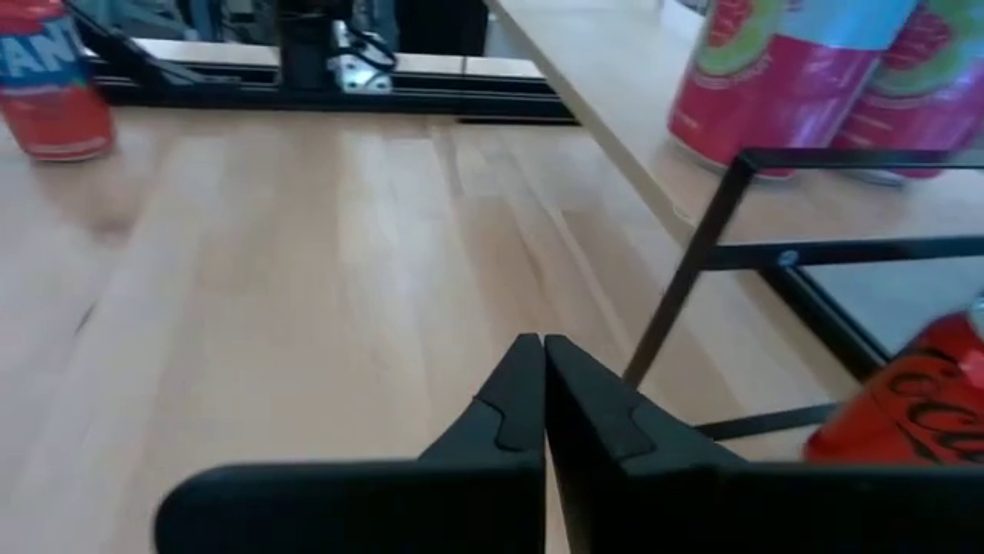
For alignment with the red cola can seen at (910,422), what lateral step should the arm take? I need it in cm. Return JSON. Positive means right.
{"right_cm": 16.4}

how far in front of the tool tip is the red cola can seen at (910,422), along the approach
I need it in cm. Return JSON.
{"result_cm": 7.8}

